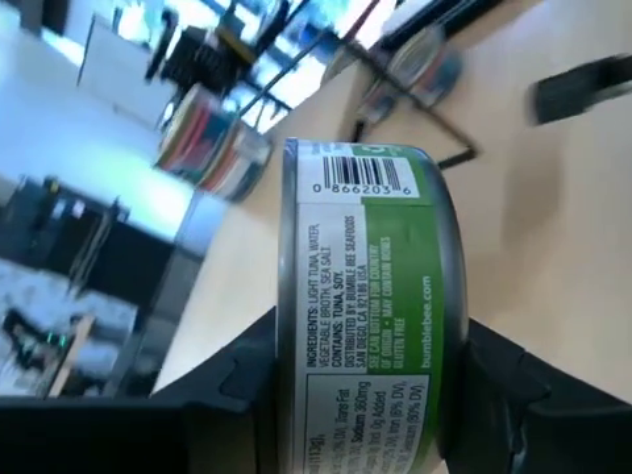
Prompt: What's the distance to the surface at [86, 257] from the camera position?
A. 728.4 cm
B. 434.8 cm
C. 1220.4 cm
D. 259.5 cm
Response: D

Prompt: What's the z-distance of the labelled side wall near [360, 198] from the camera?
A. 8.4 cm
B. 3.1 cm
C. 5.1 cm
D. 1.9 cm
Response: A

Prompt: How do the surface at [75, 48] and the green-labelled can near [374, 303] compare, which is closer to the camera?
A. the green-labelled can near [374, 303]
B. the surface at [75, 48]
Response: A

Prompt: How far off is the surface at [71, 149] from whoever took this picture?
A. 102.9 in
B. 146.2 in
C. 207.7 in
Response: B

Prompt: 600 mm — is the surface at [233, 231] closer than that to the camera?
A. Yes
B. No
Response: A

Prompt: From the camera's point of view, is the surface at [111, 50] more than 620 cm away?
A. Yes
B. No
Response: B

